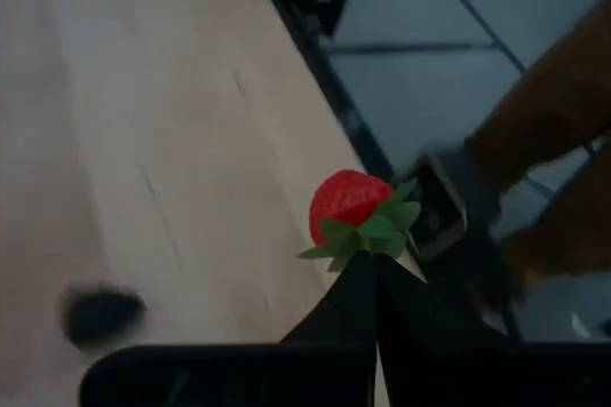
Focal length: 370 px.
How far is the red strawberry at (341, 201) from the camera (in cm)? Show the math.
True size ≈ 2.9 cm
Edge pixels: (309, 220), (382, 179)
Size in the image = √((382 - 309)² + (220 - 179)²) = 84 px
Distance from the camera = focal length × true size / size in the image = 370 × 2.9 / 84 = 12.8 cm
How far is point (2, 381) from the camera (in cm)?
13.4
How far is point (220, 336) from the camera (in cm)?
16.3
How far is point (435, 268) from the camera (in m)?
0.207
